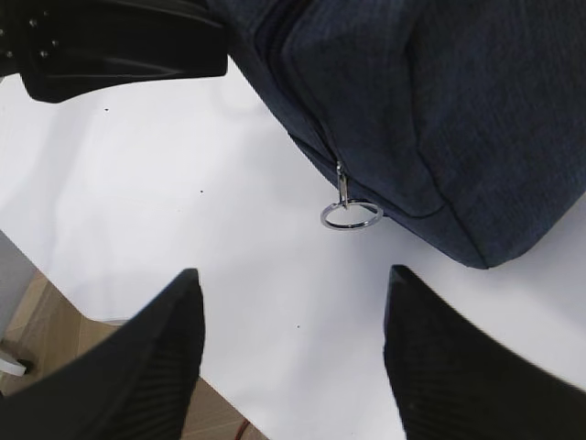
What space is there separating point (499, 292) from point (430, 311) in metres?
0.164

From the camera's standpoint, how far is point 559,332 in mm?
215

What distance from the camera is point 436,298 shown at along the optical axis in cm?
9.9

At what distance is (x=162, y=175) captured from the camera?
1.317 ft

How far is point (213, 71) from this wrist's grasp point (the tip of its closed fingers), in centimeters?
9.5

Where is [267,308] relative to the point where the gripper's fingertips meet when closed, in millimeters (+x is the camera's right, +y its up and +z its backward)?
(-17, -44, -176)

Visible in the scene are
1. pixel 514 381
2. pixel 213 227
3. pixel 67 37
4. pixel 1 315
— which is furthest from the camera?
pixel 1 315

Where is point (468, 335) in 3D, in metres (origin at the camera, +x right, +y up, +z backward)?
(0.032, -0.025, -0.084)

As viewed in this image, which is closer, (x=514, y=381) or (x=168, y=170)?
(x=514, y=381)

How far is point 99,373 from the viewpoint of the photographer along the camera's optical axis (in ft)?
0.236

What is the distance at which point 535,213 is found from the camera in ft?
0.629

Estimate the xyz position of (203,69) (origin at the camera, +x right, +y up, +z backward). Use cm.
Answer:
(-3.5, 5.1, -17.0)

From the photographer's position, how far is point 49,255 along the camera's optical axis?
1.426 ft

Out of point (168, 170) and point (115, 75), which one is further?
point (168, 170)

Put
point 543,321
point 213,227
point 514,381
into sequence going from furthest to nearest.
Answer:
1. point 213,227
2. point 543,321
3. point 514,381

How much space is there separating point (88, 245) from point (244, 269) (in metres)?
0.180

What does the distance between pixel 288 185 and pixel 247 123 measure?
79 mm

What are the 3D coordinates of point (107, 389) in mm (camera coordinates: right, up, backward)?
(-28, -28, -67)

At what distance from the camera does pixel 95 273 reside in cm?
39.3

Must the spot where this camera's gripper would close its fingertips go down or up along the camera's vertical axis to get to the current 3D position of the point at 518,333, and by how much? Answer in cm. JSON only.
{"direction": "down", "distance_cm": 3.8}

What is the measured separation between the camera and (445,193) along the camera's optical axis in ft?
0.535

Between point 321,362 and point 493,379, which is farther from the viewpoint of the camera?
point 321,362

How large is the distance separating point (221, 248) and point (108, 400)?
274 mm

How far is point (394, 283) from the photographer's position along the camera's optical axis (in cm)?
10.7

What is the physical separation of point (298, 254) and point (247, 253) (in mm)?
42

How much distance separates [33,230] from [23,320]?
1.560 m

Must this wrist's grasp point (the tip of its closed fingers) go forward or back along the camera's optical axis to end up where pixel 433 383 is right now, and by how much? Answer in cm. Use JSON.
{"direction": "back", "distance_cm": 3.7}
